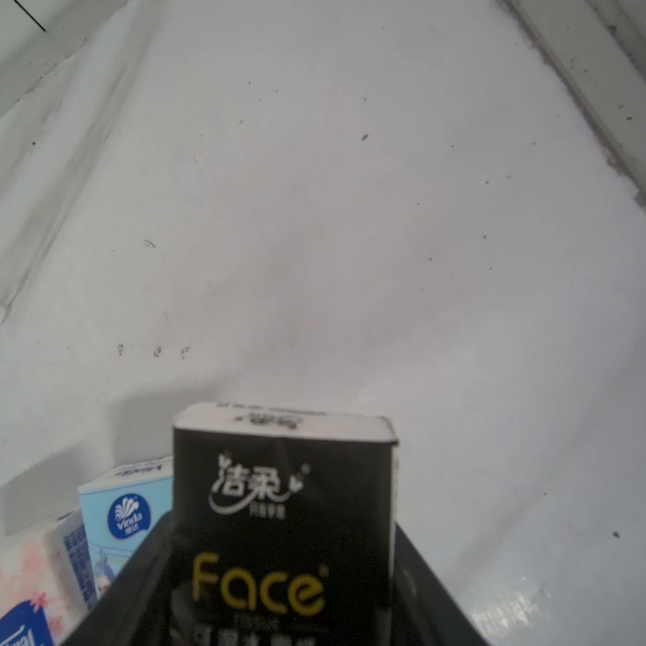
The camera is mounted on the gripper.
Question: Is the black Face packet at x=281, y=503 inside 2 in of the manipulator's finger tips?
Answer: Yes.

